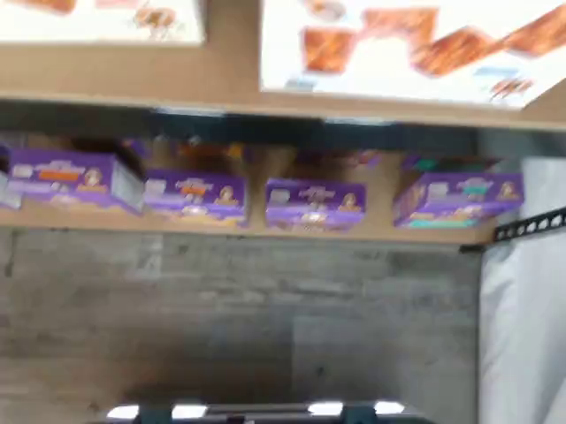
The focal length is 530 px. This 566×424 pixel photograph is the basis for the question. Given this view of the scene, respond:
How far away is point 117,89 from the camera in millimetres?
281

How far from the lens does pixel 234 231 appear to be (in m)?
0.921

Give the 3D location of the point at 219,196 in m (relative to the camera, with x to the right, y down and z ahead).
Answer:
(-0.097, -0.034, 0.726)

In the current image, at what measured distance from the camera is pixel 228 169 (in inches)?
36.81

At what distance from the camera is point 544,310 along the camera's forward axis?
96.5 centimetres

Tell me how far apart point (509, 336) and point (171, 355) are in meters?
0.598

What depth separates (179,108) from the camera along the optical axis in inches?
11.70

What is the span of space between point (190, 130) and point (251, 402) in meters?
0.734

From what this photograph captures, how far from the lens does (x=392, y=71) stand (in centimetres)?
24.8

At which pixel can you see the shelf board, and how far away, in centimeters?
(231, 84), 28.4 centimeters

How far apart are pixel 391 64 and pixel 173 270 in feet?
2.615

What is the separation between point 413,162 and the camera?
35.17 inches

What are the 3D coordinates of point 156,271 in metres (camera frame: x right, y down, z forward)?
(-0.244, 0.091, 0.976)

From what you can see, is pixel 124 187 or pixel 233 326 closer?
pixel 124 187

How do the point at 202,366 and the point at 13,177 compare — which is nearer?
the point at 13,177

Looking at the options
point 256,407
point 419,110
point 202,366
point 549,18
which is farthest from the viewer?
point 202,366

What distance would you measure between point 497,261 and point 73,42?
840mm

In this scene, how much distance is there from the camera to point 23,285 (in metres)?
0.961
